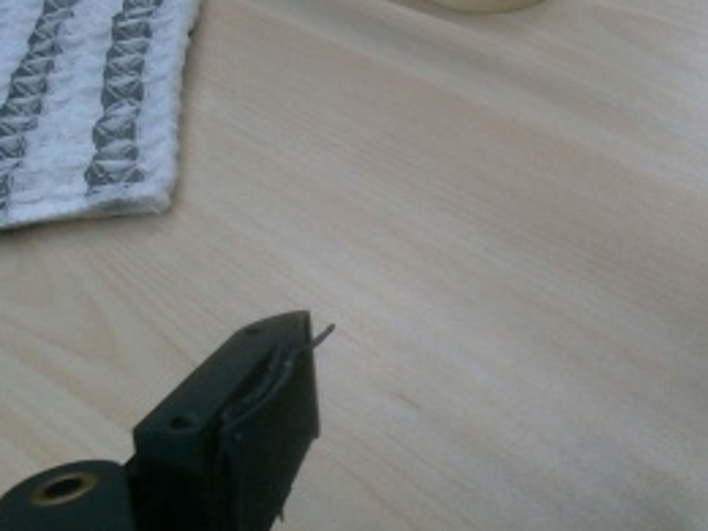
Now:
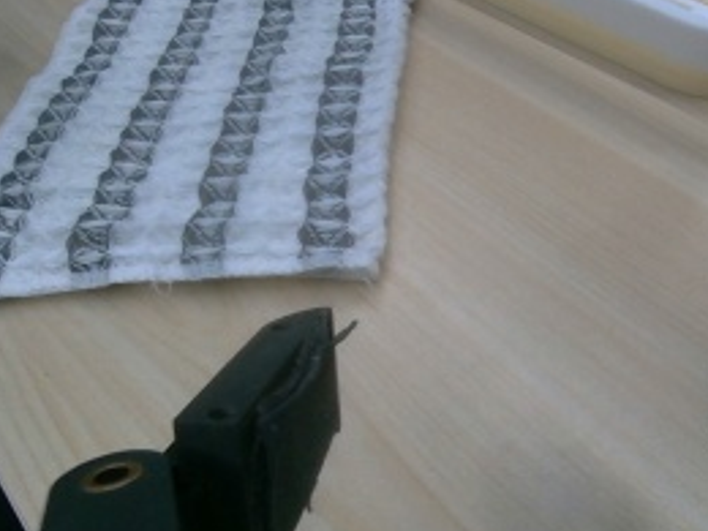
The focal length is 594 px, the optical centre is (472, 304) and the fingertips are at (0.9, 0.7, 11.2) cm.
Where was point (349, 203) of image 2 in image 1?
[138, 144]
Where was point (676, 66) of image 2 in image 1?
out of view
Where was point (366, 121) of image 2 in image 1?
[154, 68]
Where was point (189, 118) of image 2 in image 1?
out of view
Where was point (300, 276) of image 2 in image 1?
[92, 215]
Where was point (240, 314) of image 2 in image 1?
[36, 258]
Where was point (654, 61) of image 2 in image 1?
out of view
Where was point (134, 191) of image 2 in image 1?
out of view
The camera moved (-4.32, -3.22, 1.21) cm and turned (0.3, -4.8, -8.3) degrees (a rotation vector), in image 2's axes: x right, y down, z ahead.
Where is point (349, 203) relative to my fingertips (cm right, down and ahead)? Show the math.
Same point in image 1: (138, 144)
Lens distortion: small
With the camera's turn undone = (138, 144) rotated by (-0.3, 4.8, 8.3) degrees = (226, 113)
Parallax in x = 226 - 349 = -123 px
Pixels from centre = 226 - 472 = -246 px
Depth = (focal length · move right - pixels from centre · move ahead) / parallax = (594 · (-4.32) - (-246) · 1.21) / (-123) = (-2566.08 - (-297.66)) / (-123) = -2268.42 / (-123) = 18.4 cm
Right of the camera = (x - centre x) · depth / focal length = (349 - 472) · 18.4 / 594 = -3.8 cm
Down from the camera = (y - centre y) · depth / focal length = (203 - 304) · 18.4 / 594 = -3.1 cm
From the fingertips = (right, down, depth) - fingertips = (-3.8, -3.1, 18.4) - (0.9, 0.7, 11.2) = (-4.7, -3.8, 7.2) cm
Between the fingers? no
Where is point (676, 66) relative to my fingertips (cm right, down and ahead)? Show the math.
Same point in image 1: out of view, so can't triangulate
Depth by eye ≈ 20.0 cm
Right of the camera = (x - centre x) · depth / focal length = (676 - 472) · 20.0 / 594 = 6.9 cm
Down from the camera = (y - centre y) · depth / focal length = (66 - 304) · 20.0 / 594 = -8.0 cm
From the fingertips = (right, down, depth) - fingertips = (6.9, -8.0, 20.0) - (0.9, 0.7, 11.2) = (6.0, -8.7, 8.8) cm
Between the fingers? no
